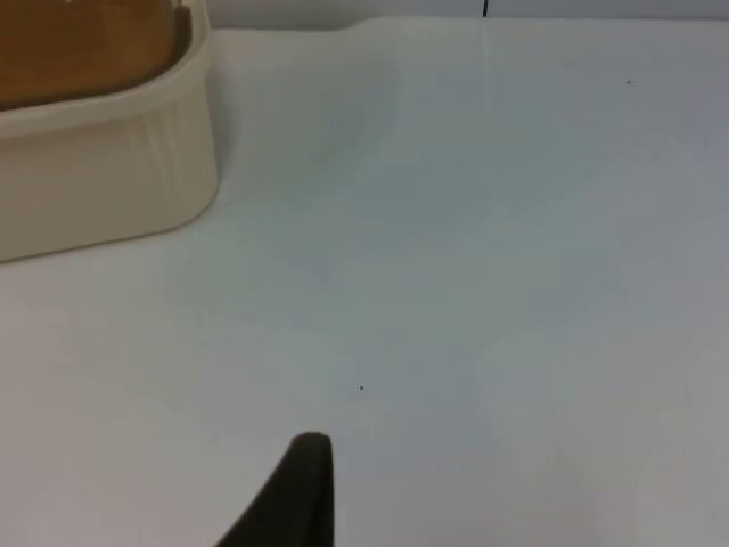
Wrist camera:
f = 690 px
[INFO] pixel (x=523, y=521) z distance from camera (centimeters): 38.3
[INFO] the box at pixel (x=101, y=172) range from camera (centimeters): 46.1
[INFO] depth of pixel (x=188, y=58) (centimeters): 43.8
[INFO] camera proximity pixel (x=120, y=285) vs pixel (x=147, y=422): pixel (x=147, y=422)
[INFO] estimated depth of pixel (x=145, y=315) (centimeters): 47.8
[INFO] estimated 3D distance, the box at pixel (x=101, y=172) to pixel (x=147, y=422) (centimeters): 16.7
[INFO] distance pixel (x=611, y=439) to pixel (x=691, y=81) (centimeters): 39.5
